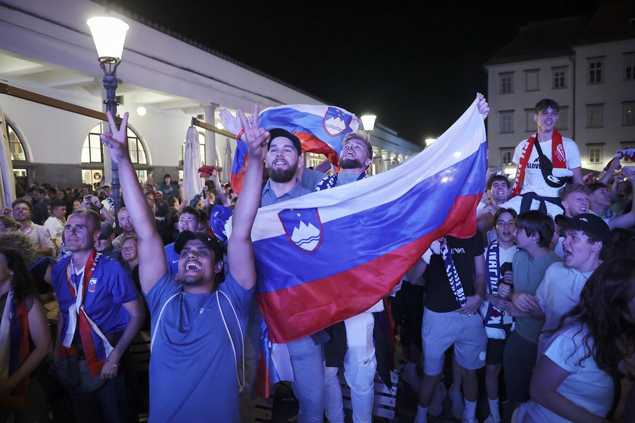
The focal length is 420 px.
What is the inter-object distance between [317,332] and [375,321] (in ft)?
2.28

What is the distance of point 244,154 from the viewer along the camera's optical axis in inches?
236

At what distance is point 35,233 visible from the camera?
627 cm

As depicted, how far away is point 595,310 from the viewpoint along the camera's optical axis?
2365mm

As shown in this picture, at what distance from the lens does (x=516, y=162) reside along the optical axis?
5488mm

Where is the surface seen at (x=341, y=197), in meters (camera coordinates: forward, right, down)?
(3.52, 0.20, -0.12)

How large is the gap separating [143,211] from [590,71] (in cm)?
3827

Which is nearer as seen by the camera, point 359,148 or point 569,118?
point 359,148

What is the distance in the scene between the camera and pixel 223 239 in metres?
3.41

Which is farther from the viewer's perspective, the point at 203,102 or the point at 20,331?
the point at 203,102

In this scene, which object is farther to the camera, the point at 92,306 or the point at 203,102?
the point at 203,102

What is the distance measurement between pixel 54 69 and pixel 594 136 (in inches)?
1389

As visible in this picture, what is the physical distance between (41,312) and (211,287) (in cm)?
155

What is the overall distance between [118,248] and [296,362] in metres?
3.21

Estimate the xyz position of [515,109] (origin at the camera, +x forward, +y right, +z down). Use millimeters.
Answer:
(35219, 16439, -8488)

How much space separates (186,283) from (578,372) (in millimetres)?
2380

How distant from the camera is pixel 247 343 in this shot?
3365 mm

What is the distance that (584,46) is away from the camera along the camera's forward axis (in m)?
32.1

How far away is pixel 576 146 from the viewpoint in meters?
5.29

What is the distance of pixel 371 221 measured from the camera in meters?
3.54

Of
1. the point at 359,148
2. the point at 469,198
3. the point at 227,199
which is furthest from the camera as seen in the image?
the point at 227,199

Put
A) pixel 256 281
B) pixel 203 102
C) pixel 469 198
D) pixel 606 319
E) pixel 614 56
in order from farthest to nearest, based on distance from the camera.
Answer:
pixel 614 56, pixel 203 102, pixel 469 198, pixel 256 281, pixel 606 319

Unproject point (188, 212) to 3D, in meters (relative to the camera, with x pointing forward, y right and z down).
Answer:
(5.20, -1.58, 0.01)
